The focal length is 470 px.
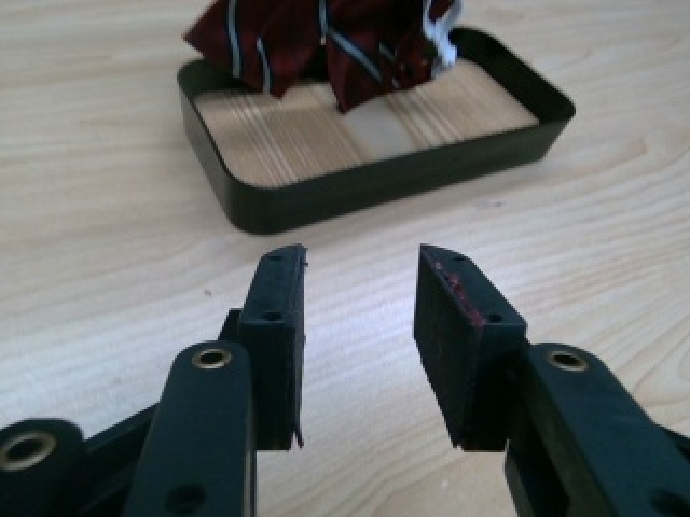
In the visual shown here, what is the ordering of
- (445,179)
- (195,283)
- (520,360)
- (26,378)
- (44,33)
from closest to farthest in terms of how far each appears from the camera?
1. (520,360)
2. (26,378)
3. (195,283)
4. (445,179)
5. (44,33)

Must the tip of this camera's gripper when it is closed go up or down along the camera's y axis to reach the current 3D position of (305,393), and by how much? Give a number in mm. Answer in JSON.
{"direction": "down", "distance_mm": 41}

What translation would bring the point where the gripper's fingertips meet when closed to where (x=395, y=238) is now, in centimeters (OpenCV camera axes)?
(2.1, -1.7, 10.7)

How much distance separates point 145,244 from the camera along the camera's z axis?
7.56 inches

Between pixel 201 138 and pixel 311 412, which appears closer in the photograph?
pixel 311 412

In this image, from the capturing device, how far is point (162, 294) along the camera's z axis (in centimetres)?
18.0

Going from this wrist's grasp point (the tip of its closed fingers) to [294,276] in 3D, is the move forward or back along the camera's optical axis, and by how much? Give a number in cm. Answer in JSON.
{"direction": "back", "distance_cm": 2.3}

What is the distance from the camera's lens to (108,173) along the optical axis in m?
0.212

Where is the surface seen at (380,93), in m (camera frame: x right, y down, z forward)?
(0.020, -0.093, 0.266)

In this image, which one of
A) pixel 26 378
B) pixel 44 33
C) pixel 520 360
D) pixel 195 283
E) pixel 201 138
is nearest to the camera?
pixel 520 360

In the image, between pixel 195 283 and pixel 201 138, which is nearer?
pixel 195 283

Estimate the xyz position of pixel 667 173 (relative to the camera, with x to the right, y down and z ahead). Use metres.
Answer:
(0.194, -0.051, 0.292)

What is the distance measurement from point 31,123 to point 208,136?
102 mm

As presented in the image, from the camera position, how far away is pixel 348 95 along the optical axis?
25.1cm

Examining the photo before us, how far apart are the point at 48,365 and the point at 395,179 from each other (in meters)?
0.159

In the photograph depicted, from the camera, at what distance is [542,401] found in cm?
6.5

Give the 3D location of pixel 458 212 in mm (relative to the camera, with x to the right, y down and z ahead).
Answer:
(56, -23, 239)

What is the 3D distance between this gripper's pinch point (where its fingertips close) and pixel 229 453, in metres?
0.066

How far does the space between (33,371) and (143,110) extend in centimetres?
14.7

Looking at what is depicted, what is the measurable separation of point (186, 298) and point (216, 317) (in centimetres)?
1.5

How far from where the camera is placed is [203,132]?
20.0 cm

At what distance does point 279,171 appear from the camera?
221mm

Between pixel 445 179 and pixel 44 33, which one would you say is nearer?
pixel 445 179

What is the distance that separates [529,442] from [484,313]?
0.020 m

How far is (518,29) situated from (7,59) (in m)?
0.359

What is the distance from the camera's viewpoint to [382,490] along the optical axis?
0.154 meters

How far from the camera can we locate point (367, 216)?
0.225 m
